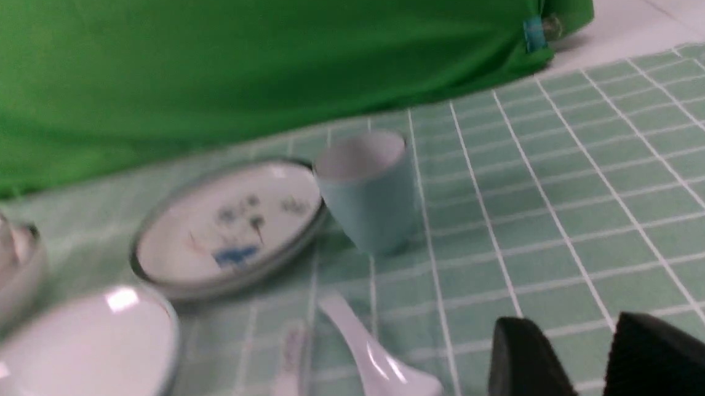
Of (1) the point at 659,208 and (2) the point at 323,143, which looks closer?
(1) the point at 659,208

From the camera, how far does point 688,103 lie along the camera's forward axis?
0.510 meters

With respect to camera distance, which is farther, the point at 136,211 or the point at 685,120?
the point at 136,211

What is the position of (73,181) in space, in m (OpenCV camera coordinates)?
(-0.360, -0.021, 0.736)

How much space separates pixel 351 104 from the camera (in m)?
0.673

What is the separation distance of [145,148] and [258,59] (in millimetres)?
187

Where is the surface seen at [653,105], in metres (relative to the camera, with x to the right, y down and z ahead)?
(0.283, -0.087, 0.522)

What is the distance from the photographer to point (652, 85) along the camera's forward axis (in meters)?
0.555

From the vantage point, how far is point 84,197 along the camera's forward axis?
2.276ft

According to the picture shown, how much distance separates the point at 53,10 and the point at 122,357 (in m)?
0.424

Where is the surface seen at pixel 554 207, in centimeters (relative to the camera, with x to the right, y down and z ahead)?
(15.9, 0.8, 43.6)

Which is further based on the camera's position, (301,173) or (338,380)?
(301,173)

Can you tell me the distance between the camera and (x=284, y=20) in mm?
635

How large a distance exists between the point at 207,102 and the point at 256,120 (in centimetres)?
6.1

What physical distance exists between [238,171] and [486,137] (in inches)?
10.14

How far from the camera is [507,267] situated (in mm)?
396

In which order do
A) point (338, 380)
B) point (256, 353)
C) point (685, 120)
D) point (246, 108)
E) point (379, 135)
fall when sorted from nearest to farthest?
point (338, 380), point (256, 353), point (379, 135), point (685, 120), point (246, 108)

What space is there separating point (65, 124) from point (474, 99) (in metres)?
0.495

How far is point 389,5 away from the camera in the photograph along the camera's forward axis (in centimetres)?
62.2

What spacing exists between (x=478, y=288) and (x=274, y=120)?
38.7 centimetres

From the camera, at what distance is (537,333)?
9.9 cm

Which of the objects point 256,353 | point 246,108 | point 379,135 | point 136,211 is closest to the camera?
point 256,353

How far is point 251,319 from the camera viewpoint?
428mm
